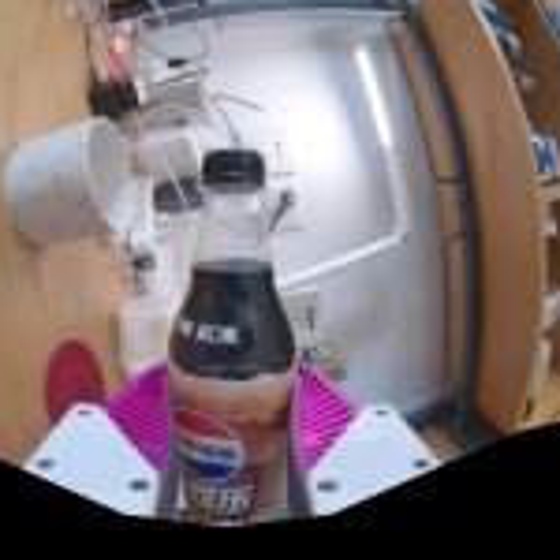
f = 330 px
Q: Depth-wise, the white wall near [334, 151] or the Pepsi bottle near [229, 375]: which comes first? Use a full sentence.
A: Comparing the white wall near [334, 151] with the Pepsi bottle near [229, 375], the nearer to the camera is the Pepsi bottle.
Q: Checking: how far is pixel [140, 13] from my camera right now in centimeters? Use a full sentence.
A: Pixel [140, 13] has a depth from the camera of 30.6 centimeters.
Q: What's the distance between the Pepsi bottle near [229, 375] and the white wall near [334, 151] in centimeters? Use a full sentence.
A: The straight-line distance between the Pepsi bottle near [229, 375] and the white wall near [334, 151] is 51.5 centimeters.
